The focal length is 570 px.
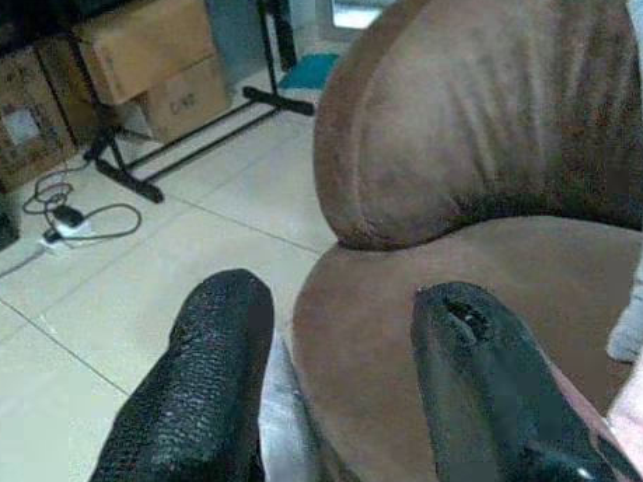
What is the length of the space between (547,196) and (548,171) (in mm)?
43

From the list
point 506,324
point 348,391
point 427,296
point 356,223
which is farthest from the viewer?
point 356,223

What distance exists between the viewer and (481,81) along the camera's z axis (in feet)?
2.540

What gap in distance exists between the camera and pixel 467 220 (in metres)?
0.860

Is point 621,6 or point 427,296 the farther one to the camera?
point 621,6

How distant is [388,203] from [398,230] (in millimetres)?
48

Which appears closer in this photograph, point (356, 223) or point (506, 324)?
point (506, 324)

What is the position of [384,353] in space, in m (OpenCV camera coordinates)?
(0.074, 0.132, 0.669)

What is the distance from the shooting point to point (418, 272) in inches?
30.62

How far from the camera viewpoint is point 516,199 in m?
0.858

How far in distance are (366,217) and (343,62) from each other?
21.2 cm

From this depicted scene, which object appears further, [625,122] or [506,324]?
[625,122]

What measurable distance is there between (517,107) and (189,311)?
2.573 feet

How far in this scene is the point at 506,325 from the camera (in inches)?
3.01

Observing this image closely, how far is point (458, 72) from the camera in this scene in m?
0.766

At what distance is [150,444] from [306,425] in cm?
66.6

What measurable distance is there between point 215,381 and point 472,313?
0.038 meters

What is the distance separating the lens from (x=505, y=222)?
86.3 centimetres

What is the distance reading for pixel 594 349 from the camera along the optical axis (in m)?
0.624

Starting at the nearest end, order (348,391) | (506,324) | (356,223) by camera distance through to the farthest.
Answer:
1. (506,324)
2. (348,391)
3. (356,223)

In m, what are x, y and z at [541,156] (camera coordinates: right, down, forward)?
(0.307, -0.118, 0.816)

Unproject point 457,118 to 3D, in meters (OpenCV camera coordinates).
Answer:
(0.182, -0.163, 0.780)

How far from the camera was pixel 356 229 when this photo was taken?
81.3 cm
